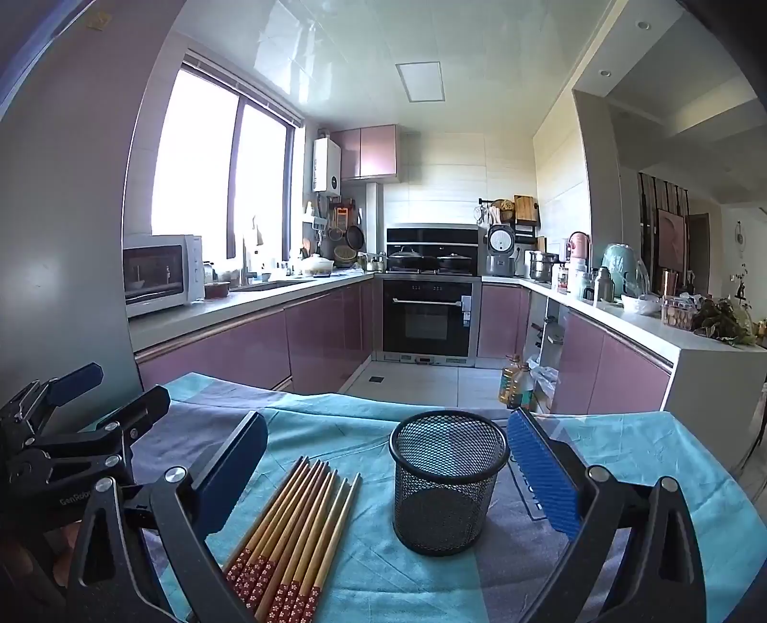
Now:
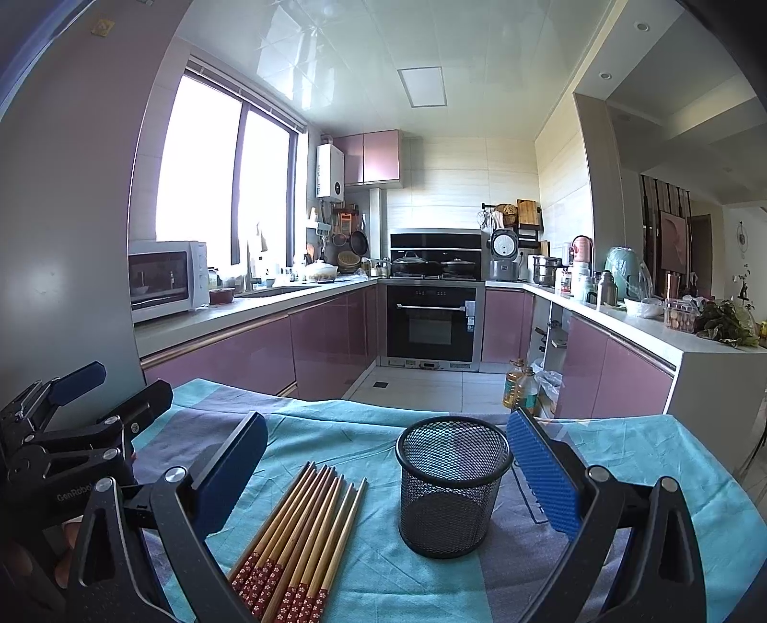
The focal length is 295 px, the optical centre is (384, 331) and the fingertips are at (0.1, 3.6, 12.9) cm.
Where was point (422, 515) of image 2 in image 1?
[417, 511]
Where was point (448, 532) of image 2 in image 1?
[443, 529]
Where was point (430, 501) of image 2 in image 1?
[424, 497]
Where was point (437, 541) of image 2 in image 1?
[432, 538]
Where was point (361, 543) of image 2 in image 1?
[354, 539]
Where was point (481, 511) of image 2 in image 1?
[476, 508]
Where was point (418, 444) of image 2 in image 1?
[412, 438]
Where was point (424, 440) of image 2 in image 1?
[418, 435]
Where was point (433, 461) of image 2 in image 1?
[427, 455]
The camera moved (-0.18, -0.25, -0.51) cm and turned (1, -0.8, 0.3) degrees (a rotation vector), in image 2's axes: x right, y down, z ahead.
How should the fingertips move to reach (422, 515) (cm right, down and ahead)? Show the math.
In image 1: (417, 511)
Lens distortion: too large to triangulate
Estimated depth ≈ 19.0 cm
Right of the camera ≈ 2.9 cm
Down from the camera ≈ 13.8 cm
Offset = (right, down, depth) - fingertips = (2.9, 13.8, 19.0) - (0.1, 3.6, 12.9) = (2.8, 10.2, 6.1) cm
Between the fingers? no
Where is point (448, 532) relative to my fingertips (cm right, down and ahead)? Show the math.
In image 1: (443, 529)
Lens distortion: too large to triangulate
Estimated depth ≈ 18.5 cm
Right of the camera ≈ 5.0 cm
Down from the camera ≈ 15.5 cm
Offset = (right, down, depth) - fingertips = (5.0, 15.5, 18.5) - (0.1, 3.6, 12.9) = (4.9, 11.9, 5.6) cm
Between the fingers? no
